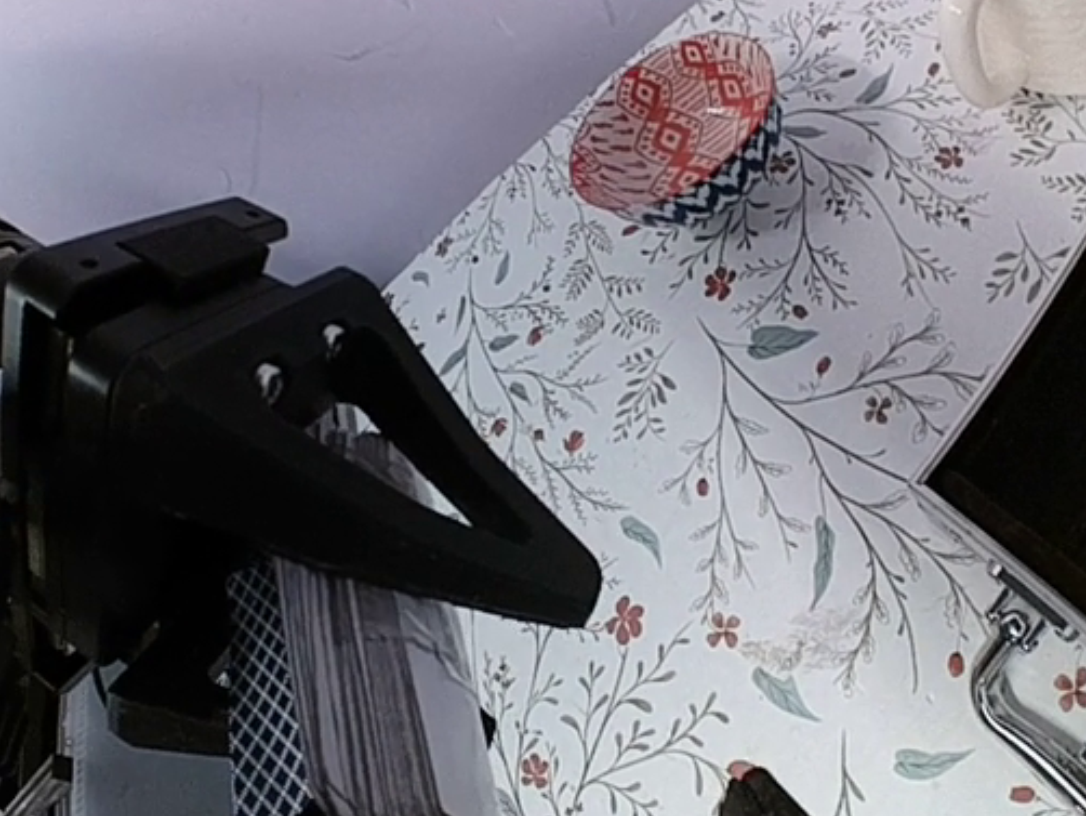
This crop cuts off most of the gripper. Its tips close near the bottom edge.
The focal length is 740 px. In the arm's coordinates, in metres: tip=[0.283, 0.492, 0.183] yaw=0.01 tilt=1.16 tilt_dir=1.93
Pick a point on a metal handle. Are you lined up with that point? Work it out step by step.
Metal handle: pixel (1084, 771)
Where the gripper would land, going straight down: (547, 808)
Offset right in the image ≈ 0.072 m
Offset up in the image ≈ -0.006 m (as if seen from straight overhead; perspective puts the point's pixel above the landing spot)
Image right, in the arm's axes = (cos(yaw), sin(yaw)) = (cos(0.01), sin(0.01)) = (1.000, 0.010)
Image up, in the arm's axes = (-sin(yaw), cos(yaw)) = (-0.010, 1.000)
Move = offset right * image right + offset up * image up = 0.072 * (1.000, 0.010) + (-0.006) * (-0.010, 1.000) = (0.072, -0.005) m
New position = tip + move = (0.283, 0.492) + (0.072, -0.005) = (0.355, 0.487) m
Distance to move = sqrt(0.072^2 + (-0.005)^2) = 0.072 m
Lined up (within 0.02 m)? 0.072 >= 0.02, so no
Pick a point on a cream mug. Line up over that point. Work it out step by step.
Cream mug: pixel (1056, 1)
Where the gripper would land, going straight down: (547, 808)
Offset right in the image ≈ 0.181 m
Offset up in the image ≈ 0.242 m
Image right, in the arm's axes = (cos(yaw), sin(yaw)) = (cos(0.01), sin(0.01)) = (1.000, 0.010)
Image up, in the arm's axes = (-sin(yaw), cos(yaw)) = (-0.010, 1.000)
Move = offset right * image right + offset up * image up = 0.181 * (1.000, 0.010) + 0.242 * (-0.010, 1.000) = (0.179, 0.244) m
New position = tip + move = (0.283, 0.492) + (0.179, 0.244) = (0.462, 0.736) m
Distance to move = sqrt(0.179^2 + 0.244^2) = 0.303 m
Lined up already (within 0.02 m)? 0.303 >= 0.02, so no
